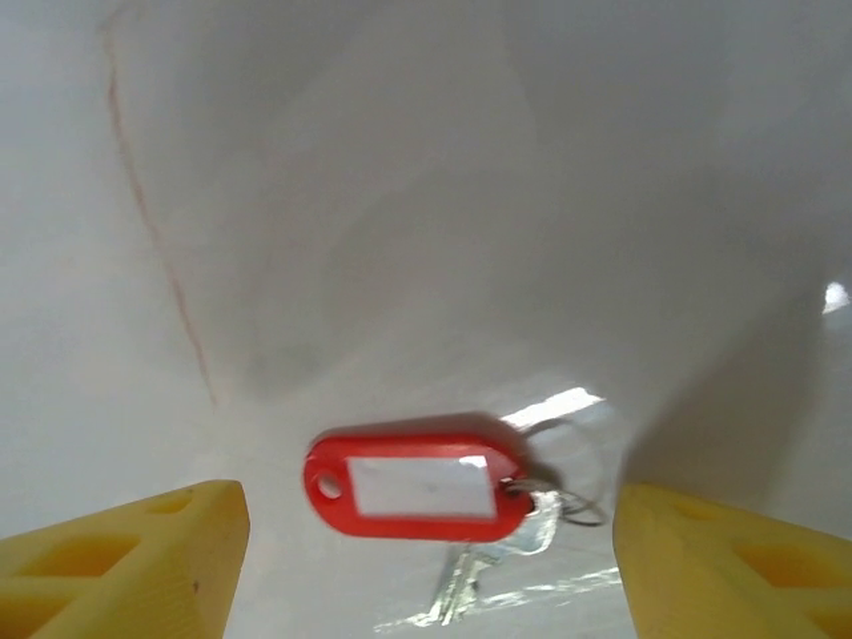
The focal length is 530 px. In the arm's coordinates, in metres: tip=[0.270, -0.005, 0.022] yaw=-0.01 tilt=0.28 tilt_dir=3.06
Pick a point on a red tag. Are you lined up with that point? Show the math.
Red tag: at (413, 483)
Spot straight below the gripper: (442, 475)
Gap right in the image ~ -0.006 m
Gap up in the image ~ -0.005 m
Image right, in the arm's axes = (cos(yaw), sin(yaw)) = (cos(-0.01), sin(-0.01)) = (1.000, -0.010)
Image up, in the arm's axes = (-sin(yaw), cos(yaw)) = (0.010, 1.000)
Move = gap right * image right + gap up * image up = -0.006 * (1.000, -0.010) + (-0.005) * (0.010, 1.000) = (-0.006, -0.005) m
Goal = tip + move = (0.270, -0.005) + (-0.006, -0.005) = (0.264, -0.010) m
Distance to move = sqrt((-0.006)**2 + (-0.005)**2) = 0.008 m
Lined up (within 0.02 m)? 0.008 < 0.02, so yes
